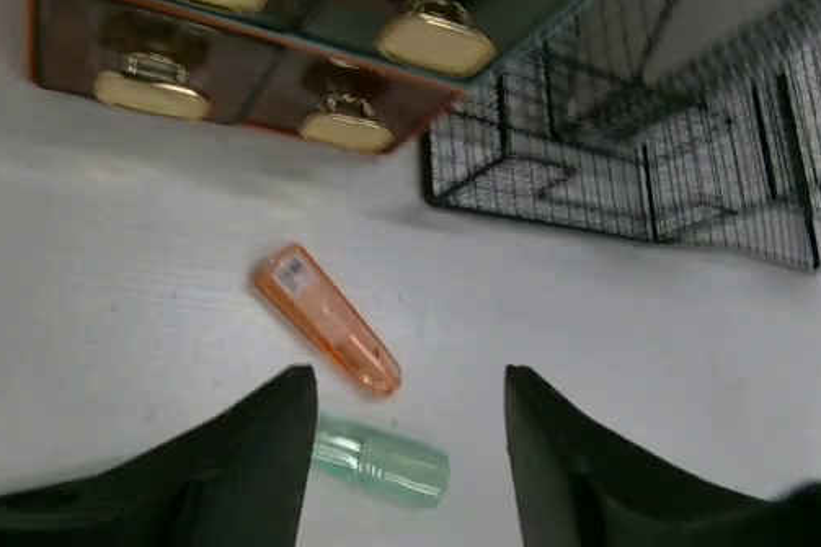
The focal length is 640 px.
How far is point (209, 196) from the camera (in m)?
0.282
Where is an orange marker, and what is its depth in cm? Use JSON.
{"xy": [291, 281], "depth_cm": 28.0}
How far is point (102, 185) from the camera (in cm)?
26.0
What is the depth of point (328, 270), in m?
0.306
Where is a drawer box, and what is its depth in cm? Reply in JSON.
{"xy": [118, 53], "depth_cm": 23.2}
